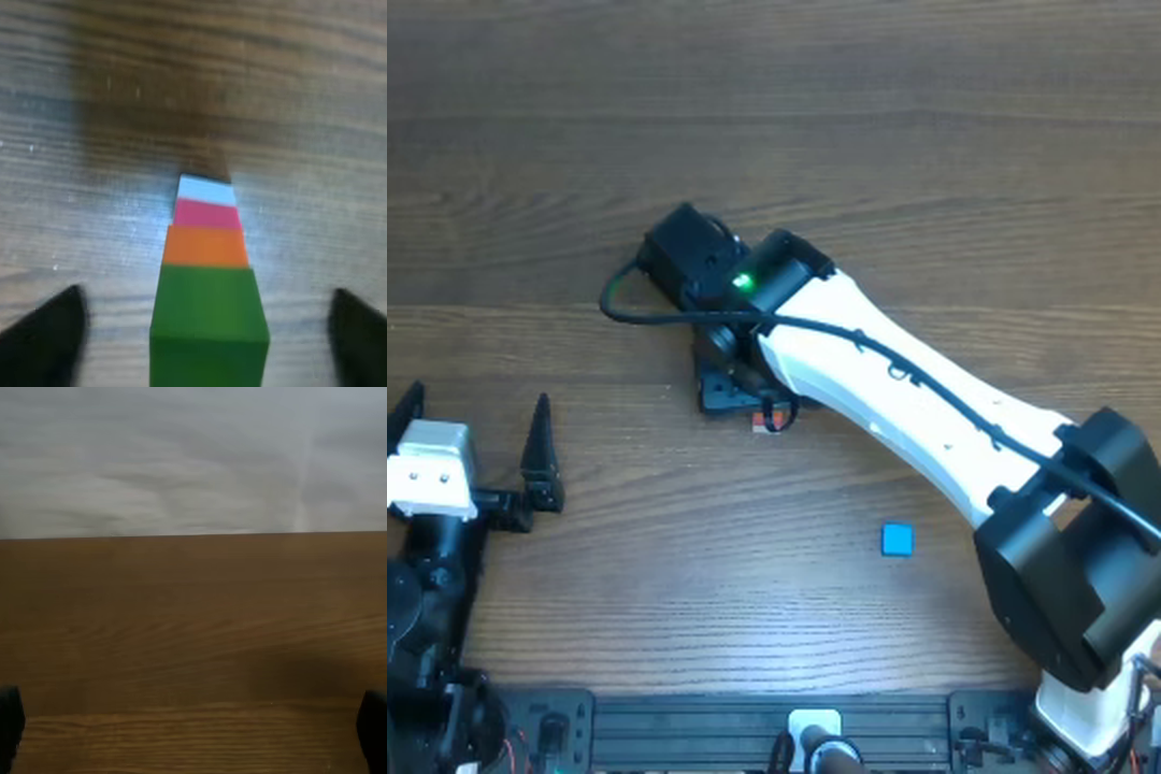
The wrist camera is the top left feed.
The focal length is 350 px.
Measured from the fingertips, the green cube at pixel (207, 316) is 2cm away.
